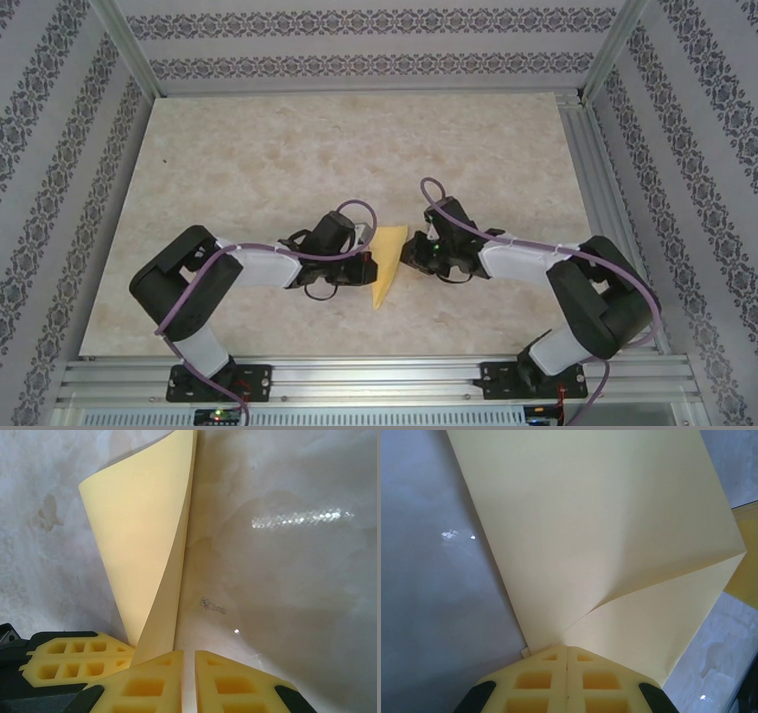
How far are the gripper fingertips from the paper at (605, 530)? Use inches. Number only.
2.2
